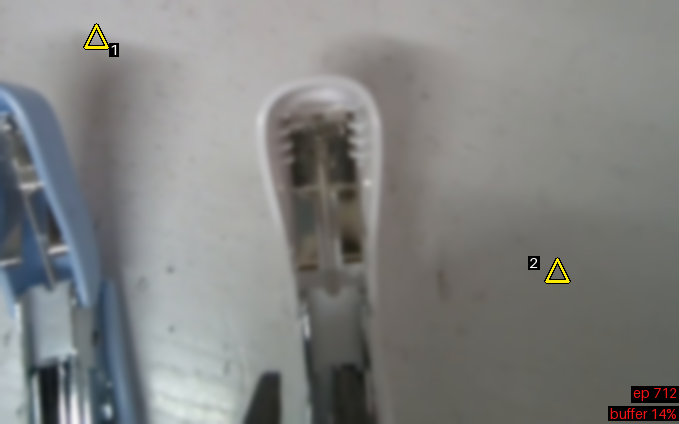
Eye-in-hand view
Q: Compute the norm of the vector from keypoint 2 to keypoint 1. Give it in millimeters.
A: around 157 millimetres
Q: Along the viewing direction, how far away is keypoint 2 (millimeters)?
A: around 127 millimetres
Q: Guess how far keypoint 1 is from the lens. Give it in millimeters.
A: around 122 millimetres
